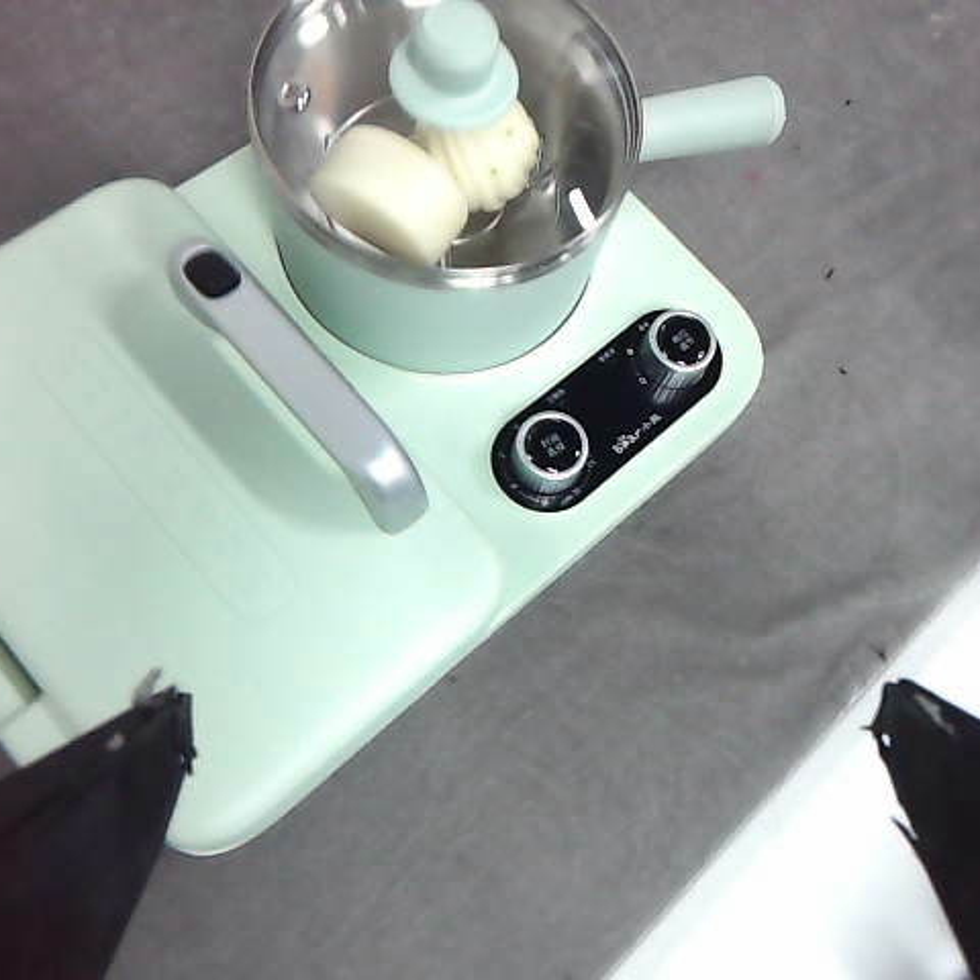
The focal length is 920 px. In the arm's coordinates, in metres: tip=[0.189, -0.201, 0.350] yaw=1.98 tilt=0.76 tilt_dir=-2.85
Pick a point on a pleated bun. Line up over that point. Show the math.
Pleated bun: at (482, 148)
Going straight down, the gripper lands at: (463, 835)
Offset right in the image ~ -0.003 m
Offset up in the image ~ 0.252 m
Image right, in the arm's axes = (cos(yaw), sin(yaw)) = (cos(1.98), sin(1.98)) = (-0.398, 0.917)
Image up, in the arm's axes = (-sin(yaw), cos(yaw)) = (-0.917, -0.398)
Move = offset right * image right + offset up * image up = -0.003 * (-0.398, 0.917) + 0.252 * (-0.917, -0.398) = (-0.230, -0.103) m
New position = tip + move = (0.189, -0.201) + (-0.230, -0.103) = (-0.041, -0.304) m
Length of the move = sqrt((-0.230)**2 + (-0.103)**2) = 0.252 m
Lined up before the move (within 0.02 m)? 0.252 >= 0.02, so no
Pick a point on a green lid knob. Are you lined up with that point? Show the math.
Green lid knob: at (454, 66)
Going straight down, the gripper lands at: (463, 835)
Offset right in the image ~ -0.015 m
Offset up in the image ~ 0.254 m
Image right, in the arm's axes = (cos(yaw), sin(yaw)) = (cos(1.98), sin(1.98)) = (-0.398, 0.917)
Image up, in the arm's axes = (-sin(yaw), cos(yaw)) = (-0.917, -0.398)
Move = offset right * image right + offset up * image up = -0.015 * (-0.398, 0.917) + 0.254 * (-0.917, -0.398) = (-0.227, -0.115) m
New position = tip + move = (0.189, -0.201) + (-0.227, -0.115) = (-0.038, -0.316) m
Length of the move = sqrt((-0.227)**2 + (-0.115)**2) = 0.254 m
Lined up (within 0.02 m)? 0.254 >= 0.02, so no
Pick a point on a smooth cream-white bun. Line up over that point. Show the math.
Smooth cream-white bun: at (393, 192)
Going straight down, the gripper lands at: (463, 835)
Offset right in the image ~ -0.038 m
Offset up in the image ~ 0.233 m
Image right, in the arm's axes = (cos(yaw), sin(yaw)) = (cos(1.98), sin(1.98)) = (-0.398, 0.917)
Image up, in the arm's axes = (-sin(yaw), cos(yaw)) = (-0.917, -0.398)
Move = offset right * image right + offset up * image up = -0.038 * (-0.398, 0.917) + 0.233 * (-0.917, -0.398) = (-0.199, -0.128) m
New position = tip + move = (0.189, -0.201) + (-0.199, -0.128) = (-0.010, -0.329) m
Length of the move = sqrt((-0.199)**2 + (-0.128)**2) = 0.237 m
Lined up before the move (within 0.02 m)? 0.237 >= 0.02, so no
